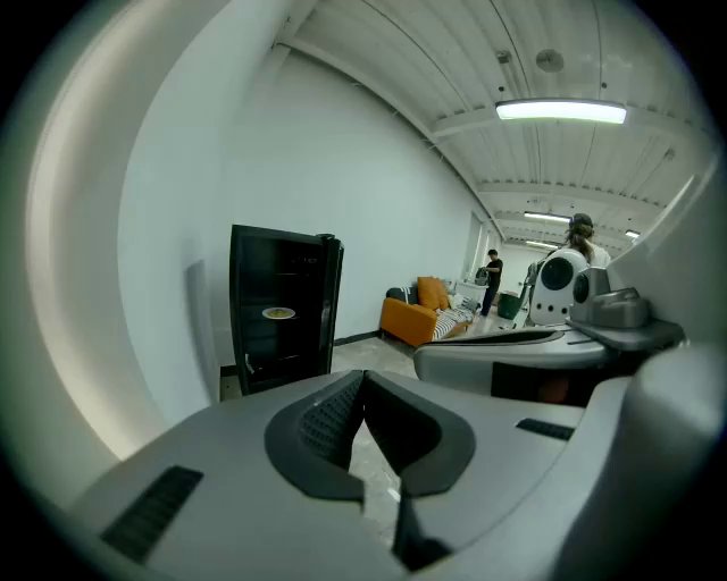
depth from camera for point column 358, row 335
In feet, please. 6.4 feet
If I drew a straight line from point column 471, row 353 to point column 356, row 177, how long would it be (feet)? 5.7 feet
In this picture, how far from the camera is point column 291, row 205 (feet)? 3.8 feet
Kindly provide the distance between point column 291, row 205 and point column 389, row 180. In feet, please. 3.7 feet
